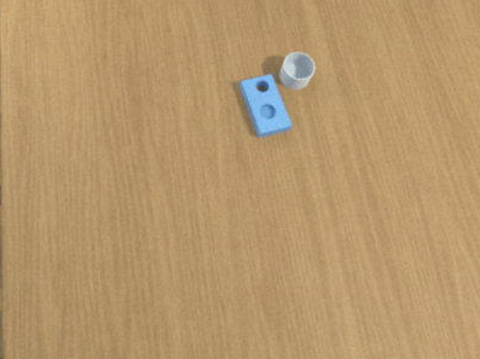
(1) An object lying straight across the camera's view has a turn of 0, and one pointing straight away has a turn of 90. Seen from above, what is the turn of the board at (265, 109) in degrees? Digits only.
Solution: 71
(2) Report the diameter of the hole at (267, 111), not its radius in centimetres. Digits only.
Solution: 2.2
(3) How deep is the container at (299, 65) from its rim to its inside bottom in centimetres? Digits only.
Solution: 2.2
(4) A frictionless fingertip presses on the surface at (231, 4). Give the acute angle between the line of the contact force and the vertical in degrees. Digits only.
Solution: 0
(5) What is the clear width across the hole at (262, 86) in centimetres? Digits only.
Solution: 1.8
